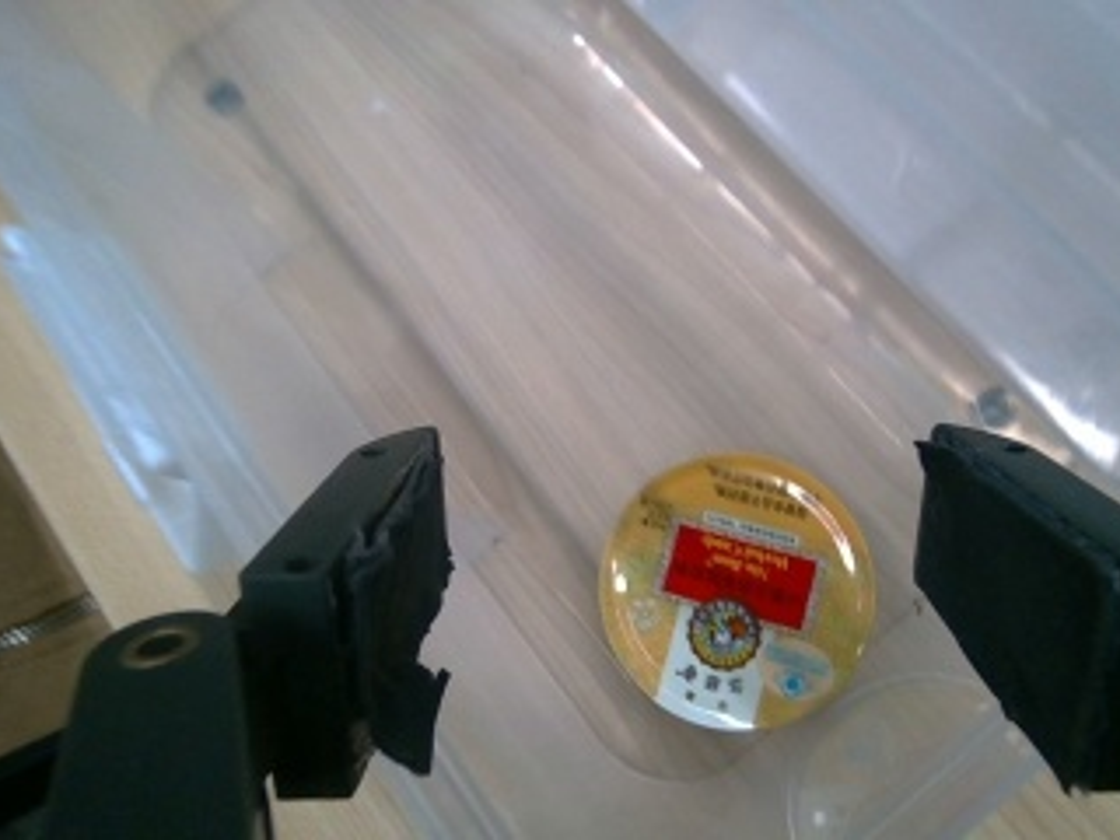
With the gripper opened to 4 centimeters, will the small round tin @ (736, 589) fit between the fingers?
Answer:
No.
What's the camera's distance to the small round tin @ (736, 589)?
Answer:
Approximately 19.1 centimeters.
